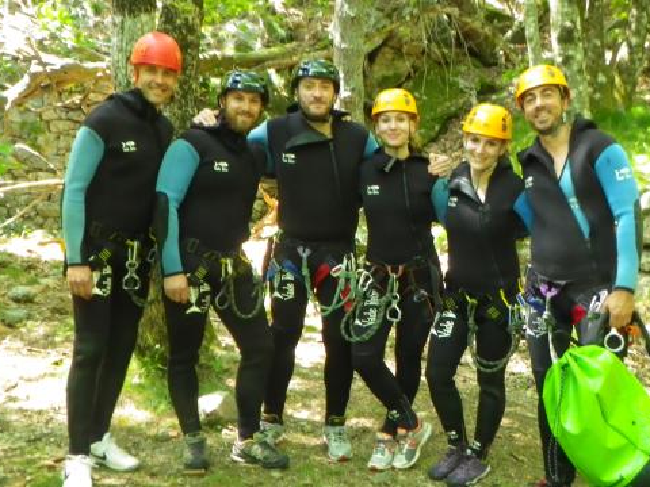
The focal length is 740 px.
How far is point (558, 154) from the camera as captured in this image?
374 centimetres

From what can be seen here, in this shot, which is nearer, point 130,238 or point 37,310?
point 130,238

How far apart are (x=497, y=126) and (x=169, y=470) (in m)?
2.70

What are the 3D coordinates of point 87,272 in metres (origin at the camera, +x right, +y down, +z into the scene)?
(-1.19, 0.15, 3.82)

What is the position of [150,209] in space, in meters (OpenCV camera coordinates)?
(-0.93, -0.19, 4.07)

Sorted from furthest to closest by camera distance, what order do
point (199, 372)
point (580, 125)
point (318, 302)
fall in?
point (199, 372) > point (318, 302) > point (580, 125)

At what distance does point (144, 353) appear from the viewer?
540cm

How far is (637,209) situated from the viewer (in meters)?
3.47

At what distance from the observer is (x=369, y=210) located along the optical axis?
428 cm

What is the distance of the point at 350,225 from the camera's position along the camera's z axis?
14.5 ft

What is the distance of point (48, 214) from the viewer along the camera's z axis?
13.4 m

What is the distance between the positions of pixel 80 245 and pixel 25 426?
177 cm

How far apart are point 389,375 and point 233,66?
6915mm

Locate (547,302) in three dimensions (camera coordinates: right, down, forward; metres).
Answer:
(1.16, 0.31, 3.77)

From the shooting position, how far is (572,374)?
331 cm

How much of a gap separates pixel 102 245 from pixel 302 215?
3.64 ft

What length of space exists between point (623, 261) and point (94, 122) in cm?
270

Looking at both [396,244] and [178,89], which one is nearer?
[396,244]

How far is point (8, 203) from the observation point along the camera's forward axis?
13.9 m

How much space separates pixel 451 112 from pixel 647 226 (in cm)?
587

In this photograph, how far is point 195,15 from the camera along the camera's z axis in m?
5.10

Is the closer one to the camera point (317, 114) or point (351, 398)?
point (317, 114)

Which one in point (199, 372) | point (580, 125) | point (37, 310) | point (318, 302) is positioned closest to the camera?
point (580, 125)
